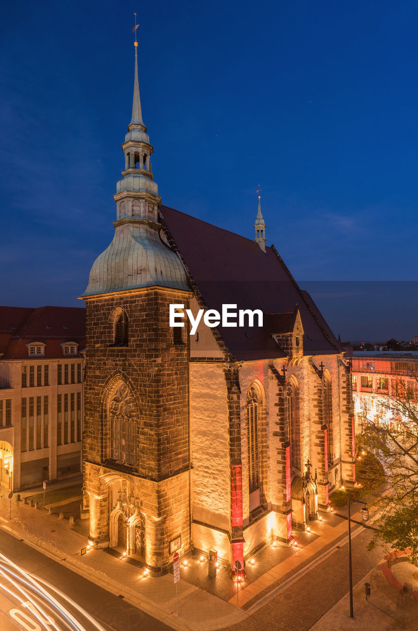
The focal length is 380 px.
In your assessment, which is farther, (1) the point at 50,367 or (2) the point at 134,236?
(1) the point at 50,367

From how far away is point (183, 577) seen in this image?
2009 cm

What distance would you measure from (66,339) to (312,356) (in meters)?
23.8

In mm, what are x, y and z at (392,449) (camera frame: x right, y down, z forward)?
(16901, 12397, 34938)

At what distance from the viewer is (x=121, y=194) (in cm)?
2386

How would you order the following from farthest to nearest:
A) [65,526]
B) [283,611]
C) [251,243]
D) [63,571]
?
[251,243]
[65,526]
[63,571]
[283,611]

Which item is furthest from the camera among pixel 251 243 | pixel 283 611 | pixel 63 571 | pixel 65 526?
pixel 251 243

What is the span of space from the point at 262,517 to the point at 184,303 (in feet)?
45.2

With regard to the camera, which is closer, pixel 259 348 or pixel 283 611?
pixel 283 611

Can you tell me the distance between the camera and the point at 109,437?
23531 mm

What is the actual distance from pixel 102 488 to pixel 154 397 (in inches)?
297

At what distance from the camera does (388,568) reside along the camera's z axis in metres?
19.8

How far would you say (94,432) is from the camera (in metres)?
23.8

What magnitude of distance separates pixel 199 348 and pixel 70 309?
23379mm

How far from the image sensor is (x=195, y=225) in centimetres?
2675

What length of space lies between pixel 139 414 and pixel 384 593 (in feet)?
49.5

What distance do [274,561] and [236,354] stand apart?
1195cm

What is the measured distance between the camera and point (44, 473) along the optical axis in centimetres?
3519

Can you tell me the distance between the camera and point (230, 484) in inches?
799

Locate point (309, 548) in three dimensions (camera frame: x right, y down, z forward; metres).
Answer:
(6.08, 14.05, 22.84)

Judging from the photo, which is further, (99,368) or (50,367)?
(50,367)

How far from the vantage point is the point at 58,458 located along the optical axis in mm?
36250

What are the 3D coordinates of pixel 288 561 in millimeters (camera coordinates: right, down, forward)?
(4497, 13966, 21516)
